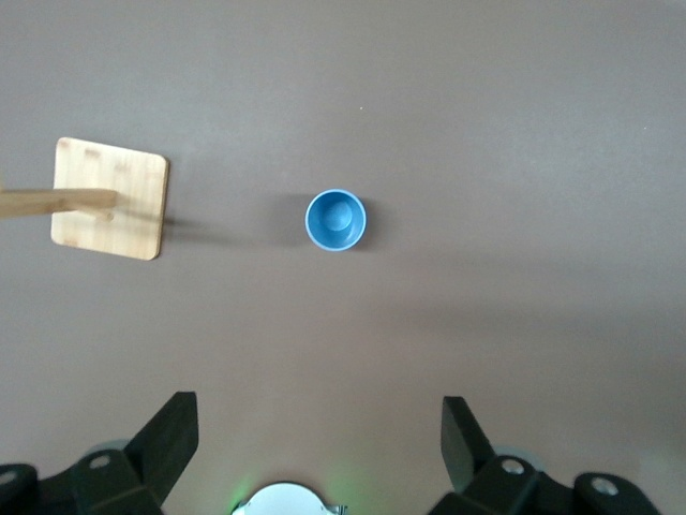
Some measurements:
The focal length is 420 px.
**Question:** distance from camera to the spot at pixel (511, 192) in inches? No need to be exact.
**Answer:** 25 in

**Question:** So how far away from us is the spot at pixel (616, 83) in this picture in inches? No need to be exact.
**Answer:** 24 in

**Question:** Check whether the distance from the camera to the spot at pixel (536, 194) exceeds 20 in.
**Answer:** yes

**Question:** If you stretched a string from the spot at pixel (616, 83) straight to the spot at pixel (1, 170), how long would it be in inches? No need to be exact.
**Answer:** 37 in

**Question:** Can you measure the spot at pixel (511, 192) to the spot at pixel (639, 396) in inches? No need to be exact.
**Answer:** 17 in

